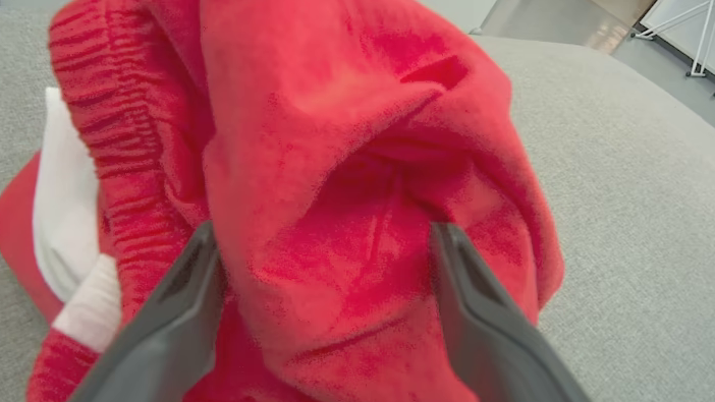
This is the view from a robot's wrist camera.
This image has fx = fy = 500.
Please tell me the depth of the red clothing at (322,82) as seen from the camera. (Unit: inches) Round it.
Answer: 4
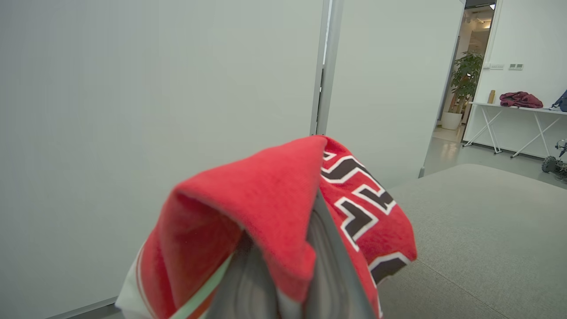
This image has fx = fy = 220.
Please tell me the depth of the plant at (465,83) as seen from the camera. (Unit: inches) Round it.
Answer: 153
